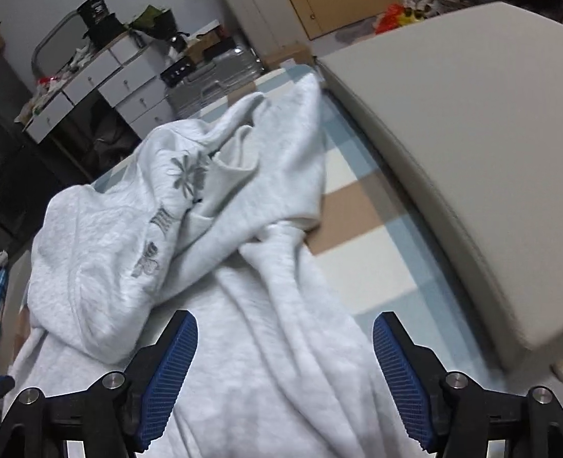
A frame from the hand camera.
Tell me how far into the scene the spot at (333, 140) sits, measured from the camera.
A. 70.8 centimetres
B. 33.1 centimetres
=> B.
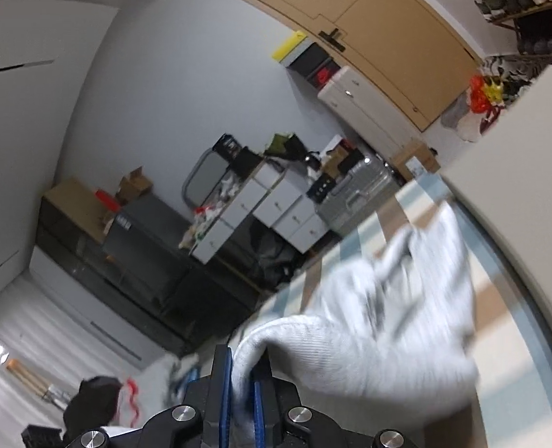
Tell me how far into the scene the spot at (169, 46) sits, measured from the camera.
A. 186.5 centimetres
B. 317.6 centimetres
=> A.
